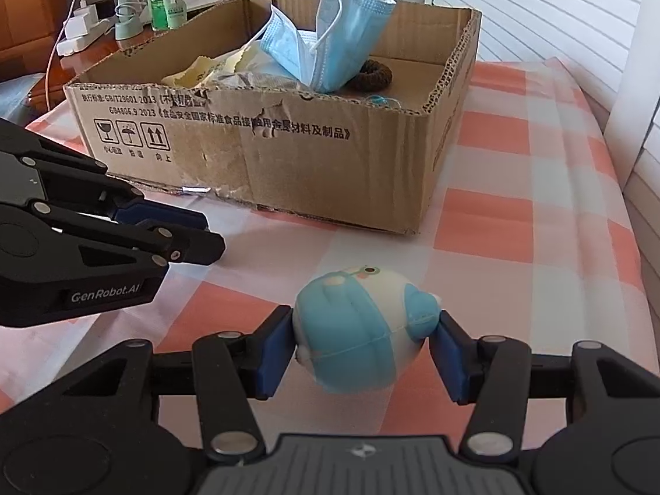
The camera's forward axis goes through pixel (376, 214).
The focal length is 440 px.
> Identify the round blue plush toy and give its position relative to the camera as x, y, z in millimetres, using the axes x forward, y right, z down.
(131, -1, 33)
